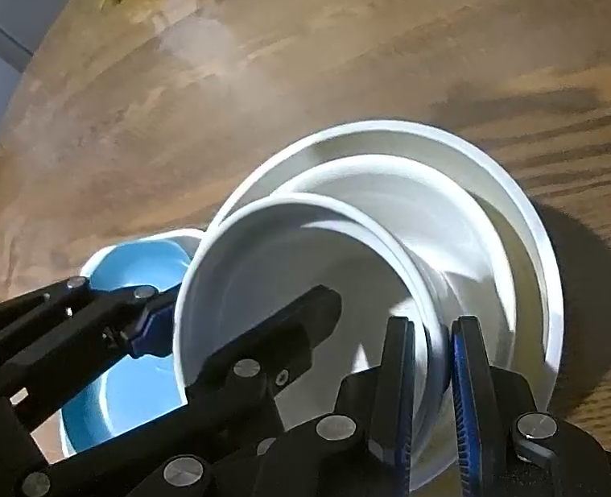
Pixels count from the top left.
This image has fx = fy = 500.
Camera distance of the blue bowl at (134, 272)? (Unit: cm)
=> 28 cm
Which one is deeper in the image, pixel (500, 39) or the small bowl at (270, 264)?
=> pixel (500, 39)
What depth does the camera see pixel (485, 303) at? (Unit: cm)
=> 14 cm
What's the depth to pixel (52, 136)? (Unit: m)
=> 0.49 m
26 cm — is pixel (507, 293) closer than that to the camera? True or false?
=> true
